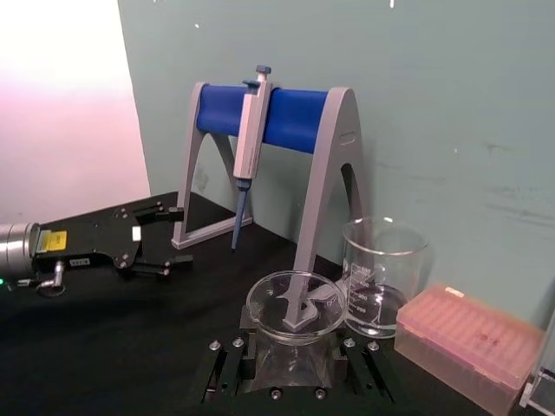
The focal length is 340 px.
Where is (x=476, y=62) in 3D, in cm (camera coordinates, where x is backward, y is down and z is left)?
(-32.8, -14.1, -19.5)

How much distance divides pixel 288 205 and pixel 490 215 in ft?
1.056

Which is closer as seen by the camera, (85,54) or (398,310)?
(398,310)

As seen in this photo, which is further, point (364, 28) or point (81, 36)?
point (81, 36)

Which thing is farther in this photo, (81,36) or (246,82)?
(81,36)

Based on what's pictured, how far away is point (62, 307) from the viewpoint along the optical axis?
17.63 inches

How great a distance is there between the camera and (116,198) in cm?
106.2

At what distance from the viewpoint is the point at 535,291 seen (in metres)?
0.342

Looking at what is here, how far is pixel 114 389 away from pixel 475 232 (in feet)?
1.342

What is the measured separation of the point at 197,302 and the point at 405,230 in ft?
0.927

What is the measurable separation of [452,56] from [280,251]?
0.372m

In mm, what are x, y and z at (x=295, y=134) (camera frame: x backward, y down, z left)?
(-396, -85, -23)

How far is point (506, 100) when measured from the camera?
1.044 feet

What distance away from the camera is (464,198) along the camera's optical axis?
14.61 inches

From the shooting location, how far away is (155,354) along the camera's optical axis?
373 mm

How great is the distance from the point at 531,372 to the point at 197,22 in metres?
0.731

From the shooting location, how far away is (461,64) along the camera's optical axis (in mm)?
338

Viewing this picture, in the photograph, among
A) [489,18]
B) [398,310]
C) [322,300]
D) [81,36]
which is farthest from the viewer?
[81,36]

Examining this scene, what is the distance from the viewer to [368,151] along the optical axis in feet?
1.475

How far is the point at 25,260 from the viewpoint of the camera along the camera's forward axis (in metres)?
0.318

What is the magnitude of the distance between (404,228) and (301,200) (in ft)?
0.679

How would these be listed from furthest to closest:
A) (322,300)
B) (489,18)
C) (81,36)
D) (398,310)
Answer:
(81,36), (398,310), (489,18), (322,300)

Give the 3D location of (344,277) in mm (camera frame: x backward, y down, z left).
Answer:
(-400, 82, -81)
